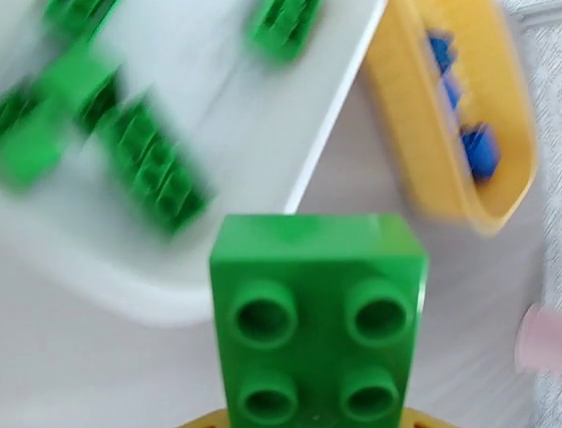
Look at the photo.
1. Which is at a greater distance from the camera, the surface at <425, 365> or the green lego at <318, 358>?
surface at <425, 365>
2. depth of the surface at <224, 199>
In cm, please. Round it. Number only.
21
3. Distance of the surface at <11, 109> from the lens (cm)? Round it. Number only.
15
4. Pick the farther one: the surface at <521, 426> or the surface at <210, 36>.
surface at <521, 426>
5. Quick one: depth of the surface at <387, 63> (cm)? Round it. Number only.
27
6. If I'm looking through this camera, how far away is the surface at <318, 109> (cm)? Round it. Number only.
20
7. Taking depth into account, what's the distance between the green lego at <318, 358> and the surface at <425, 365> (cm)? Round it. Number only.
33
